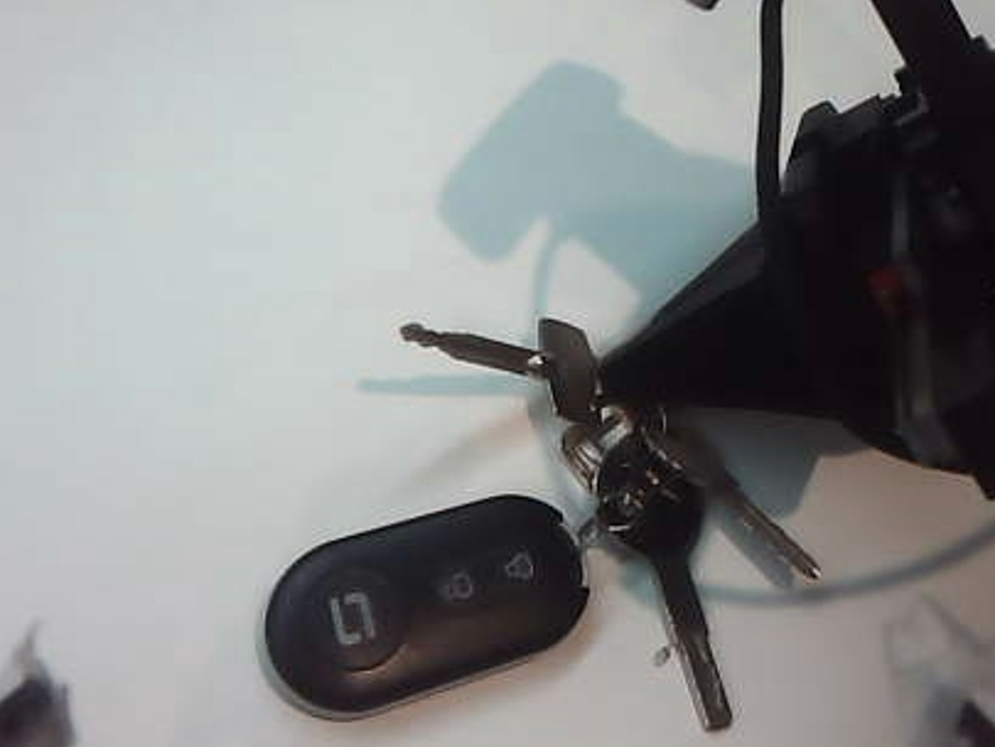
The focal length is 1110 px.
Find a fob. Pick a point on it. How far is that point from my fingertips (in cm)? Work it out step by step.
Where the fingertips would meet: pixel (479, 720), depth ≈ 9.5 cm
Fob: pixel (389, 615), depth ≈ 22.9 cm
Forward = object depth - fingertip depth = 22.9 - 9.5 = 13.4 cm
Right of the fingertips ≈ -3.1 cm
Down from the fingertips ≈ 3.2 cm
Total distance = √(forward² + right² + down²) = √(13.4² + (-3.1)² + 3.2²) = 14.1 cm
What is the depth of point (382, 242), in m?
0.289
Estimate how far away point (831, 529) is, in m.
0.283
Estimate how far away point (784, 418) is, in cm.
29.6
